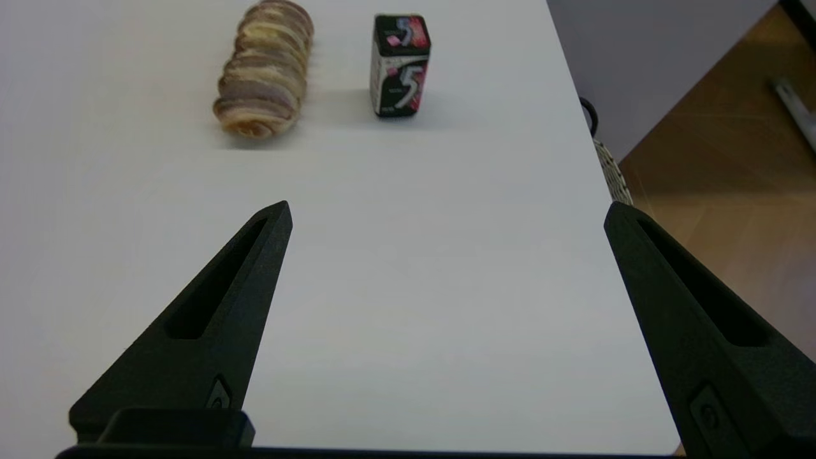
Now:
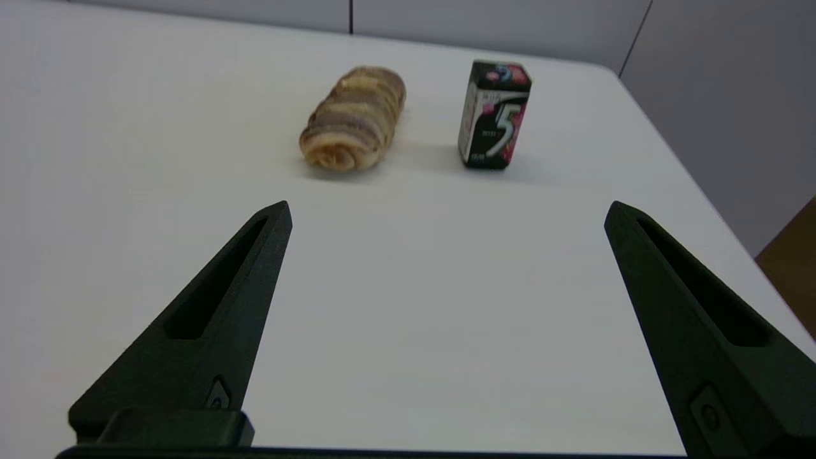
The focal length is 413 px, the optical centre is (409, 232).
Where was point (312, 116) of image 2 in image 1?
[221, 80]
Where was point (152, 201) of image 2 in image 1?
[83, 194]
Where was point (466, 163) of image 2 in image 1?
[378, 114]
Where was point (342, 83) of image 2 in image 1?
[244, 32]
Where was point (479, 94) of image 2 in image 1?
[382, 60]
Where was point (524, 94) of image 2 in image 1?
[424, 57]
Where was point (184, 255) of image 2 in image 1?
[134, 250]
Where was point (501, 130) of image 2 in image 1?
[406, 87]
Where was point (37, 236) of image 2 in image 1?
out of view
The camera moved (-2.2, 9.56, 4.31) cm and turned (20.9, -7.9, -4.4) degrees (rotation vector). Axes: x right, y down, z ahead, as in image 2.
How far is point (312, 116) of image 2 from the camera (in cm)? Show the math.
Match in image 1: (221, 80)
Lens distortion: small
With the camera's turn undone = (221, 80) rotated by (-20.9, 7.9, 4.4) degrees = (301, 230)
Parallax in y = 230 - 116 = 114 px
Pixels from centre = 230 - 232 = -2 px
Depth = (focal length * move down - pixels from centre * move ahead) / parallax = (413 * 9.56 - (-2) * 4.31) / 114 = (3948.28 - (-8.62)) / 114 = 3956.9 / 114 = 34.7 cm
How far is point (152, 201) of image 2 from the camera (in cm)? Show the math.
Match in image 1: (83, 194)
Lens distortion: small
With the camera's turn undone = (83, 194) rotated by (-20.9, 7.9, 4.4) degrees = (159, 322)
Parallax in y = 322 - 201 = 121 px
Pixels from centre = 322 - 232 = 90 px
Depth = (focal length * move down - pixels from centre * move ahead) / parallax = (413 * 9.56 - 90 * 4.31) / 121 = (3948.28 - 387.9) / 121 = 3560.38 / 121 = 29.4 cm
